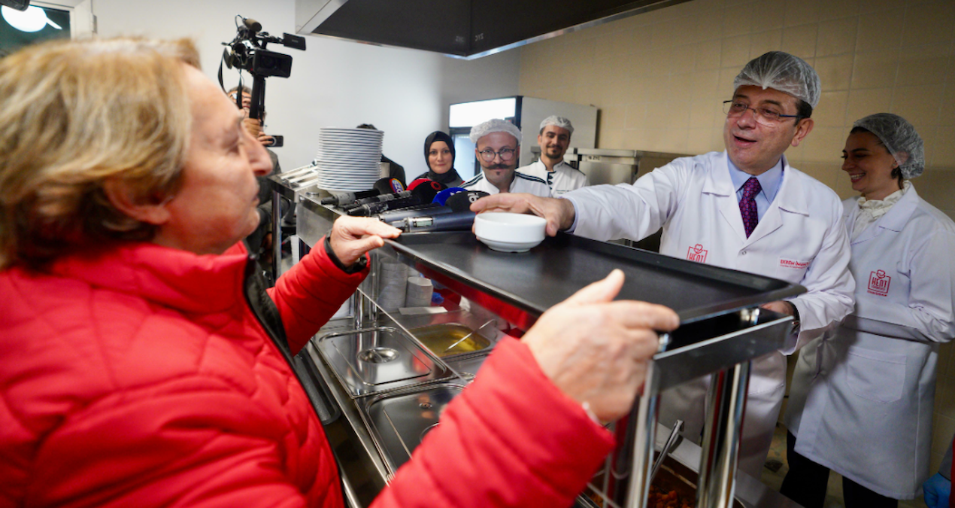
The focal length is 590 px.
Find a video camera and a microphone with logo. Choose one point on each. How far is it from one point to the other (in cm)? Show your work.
Video camera: at (258, 59), depth ~ 199.9 cm
Microphone with logo: at (445, 218), depth ~ 116.0 cm
Difference across the image ~ 90.2 cm
Depth difference = 199.9 - 116.0 = 83.9 cm
Total distance = sqrt(difference across the image**2 + depth difference**2) = sqrt(90.2**2 + 83.9**2) = 123.2 cm
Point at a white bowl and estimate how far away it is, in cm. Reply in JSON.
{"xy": [510, 230], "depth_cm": 100.0}
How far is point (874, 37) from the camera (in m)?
2.96
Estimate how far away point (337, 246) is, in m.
1.20
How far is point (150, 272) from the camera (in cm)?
68.7
